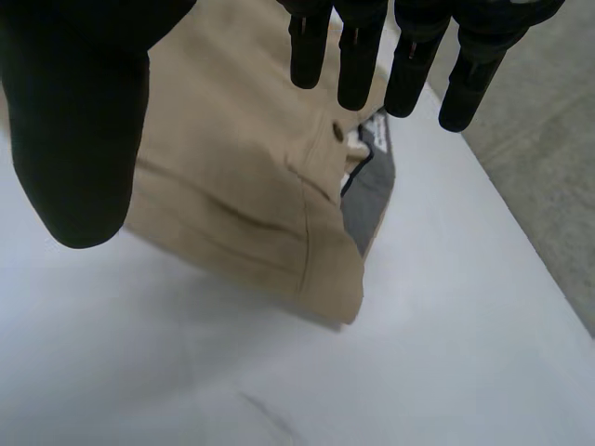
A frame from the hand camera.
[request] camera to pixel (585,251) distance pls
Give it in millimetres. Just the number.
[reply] 491
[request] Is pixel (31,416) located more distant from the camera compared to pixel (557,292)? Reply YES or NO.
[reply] NO
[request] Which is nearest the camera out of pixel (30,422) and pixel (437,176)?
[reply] pixel (30,422)
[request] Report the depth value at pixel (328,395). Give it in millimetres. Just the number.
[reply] 213
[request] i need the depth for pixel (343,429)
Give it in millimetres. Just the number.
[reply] 206
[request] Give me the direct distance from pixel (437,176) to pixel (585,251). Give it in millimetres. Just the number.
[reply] 232
